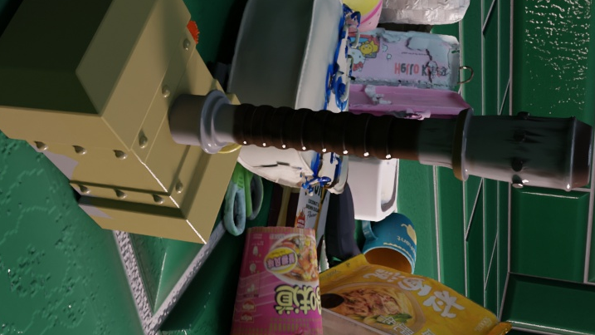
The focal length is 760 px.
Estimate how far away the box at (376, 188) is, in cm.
110.7
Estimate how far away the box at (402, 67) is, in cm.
98.7
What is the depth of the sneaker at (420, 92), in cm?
108.4
